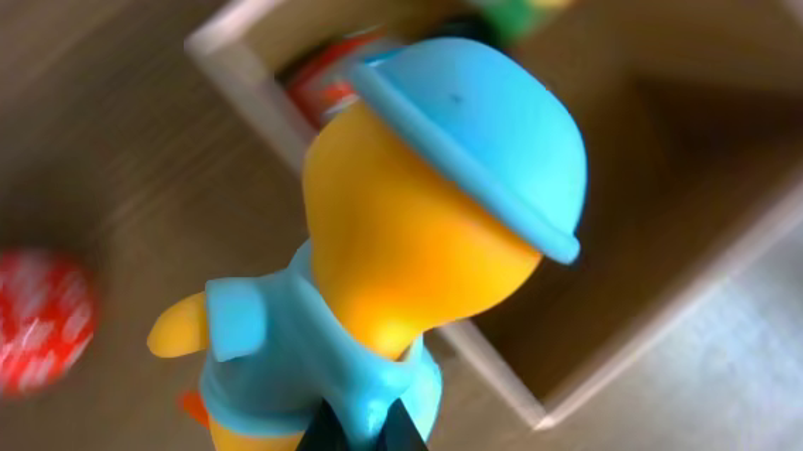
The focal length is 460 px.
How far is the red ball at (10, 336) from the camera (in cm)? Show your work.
True span ≈ 6.9 cm
Edges: (10, 252), (10, 395)
Span in the image = 395 − 252 = 143 px
Distance from the camera = focal length × true span ÷ span in the image = 460 × 6.9 ÷ 143 = 22.2 cm
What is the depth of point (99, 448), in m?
0.269
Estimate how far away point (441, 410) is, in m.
0.275
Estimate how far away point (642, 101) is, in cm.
27.1
